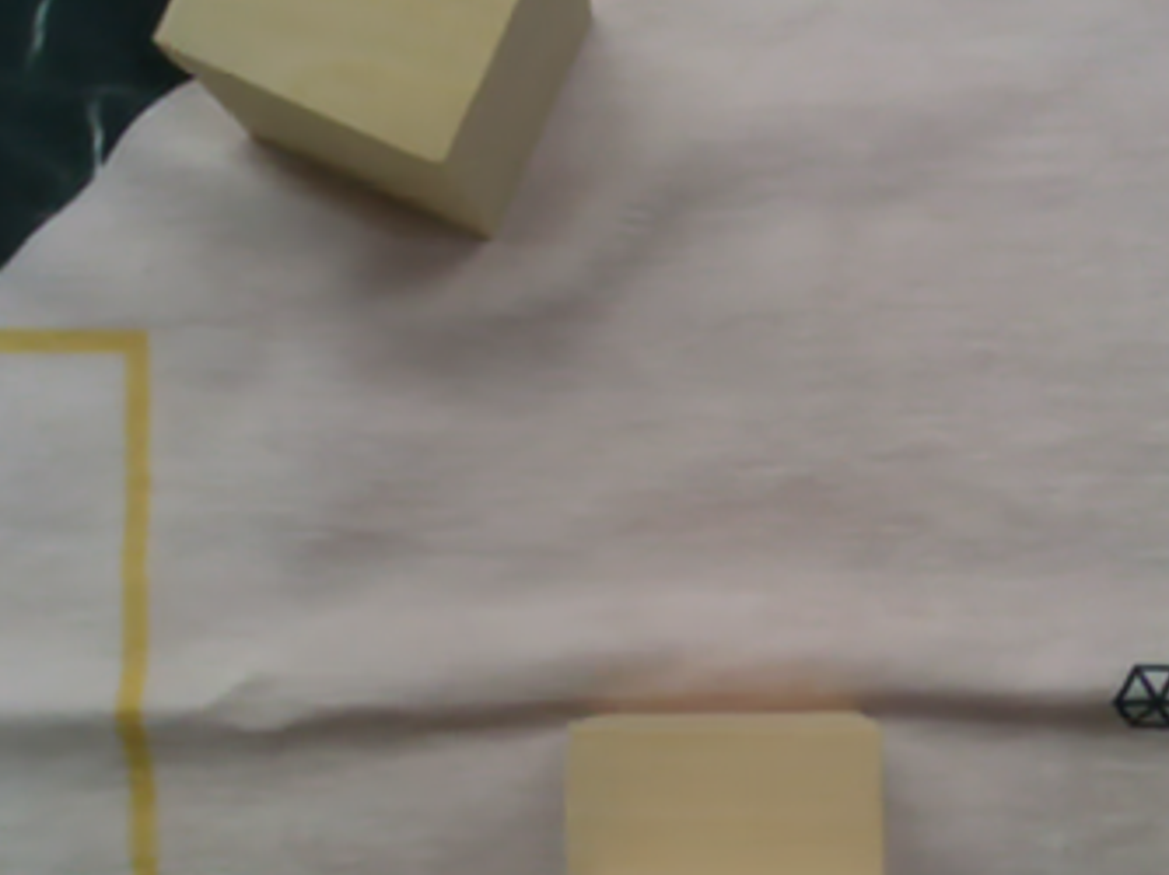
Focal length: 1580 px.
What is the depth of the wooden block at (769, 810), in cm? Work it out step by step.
Actual span ≈ 5.9 cm
Edges: (568, 810), (880, 810)
Apparent span = 880 - 568 = 312 px
Depth = focal length × actual span / apparent span = 1580 × 5.9 / 312 = 29.9 cm
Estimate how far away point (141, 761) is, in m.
0.355
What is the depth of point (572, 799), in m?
0.298
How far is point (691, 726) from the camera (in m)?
0.302
